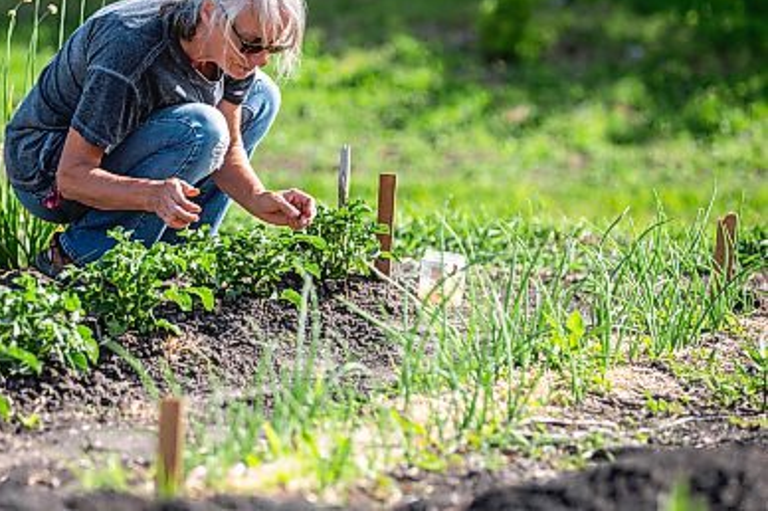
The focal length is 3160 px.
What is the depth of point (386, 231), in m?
9.12
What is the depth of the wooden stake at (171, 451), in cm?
601.1
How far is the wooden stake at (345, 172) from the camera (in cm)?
915.4
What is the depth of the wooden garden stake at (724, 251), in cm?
926.3
